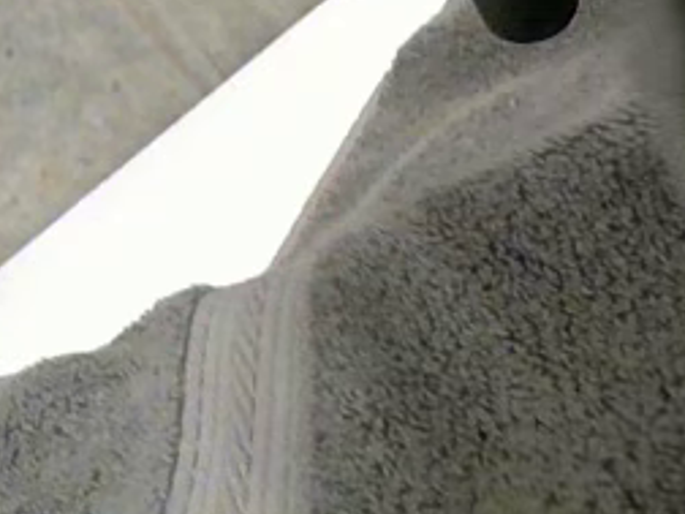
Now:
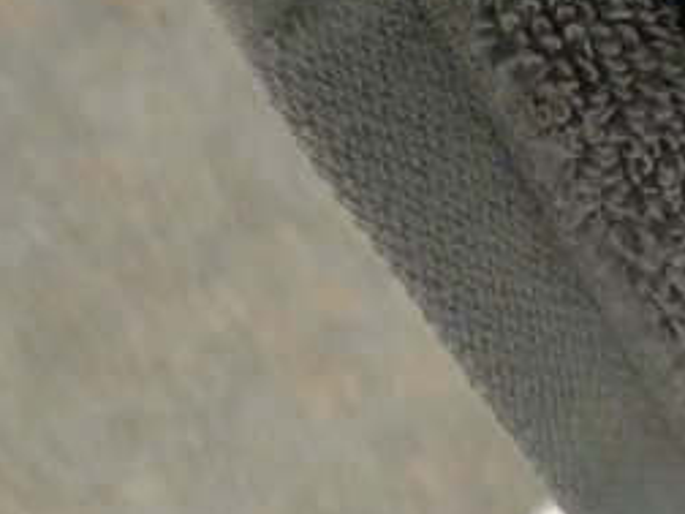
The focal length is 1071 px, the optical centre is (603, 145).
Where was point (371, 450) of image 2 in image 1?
out of view
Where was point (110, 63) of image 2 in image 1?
out of view
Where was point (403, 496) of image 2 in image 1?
out of view
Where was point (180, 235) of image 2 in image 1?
out of view
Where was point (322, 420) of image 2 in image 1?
out of view
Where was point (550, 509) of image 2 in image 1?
out of view
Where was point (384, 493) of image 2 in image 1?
out of view
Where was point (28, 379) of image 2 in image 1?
out of view
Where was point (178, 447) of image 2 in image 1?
out of view
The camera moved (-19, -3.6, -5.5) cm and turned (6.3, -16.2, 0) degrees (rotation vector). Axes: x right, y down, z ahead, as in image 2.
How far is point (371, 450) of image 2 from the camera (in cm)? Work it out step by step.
Match in image 1: out of view, so can't triangulate
Estimated depth ≈ 64.1 cm
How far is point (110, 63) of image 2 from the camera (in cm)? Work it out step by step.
Match in image 1: out of view, so can't triangulate
Estimated depth ≈ 60.4 cm
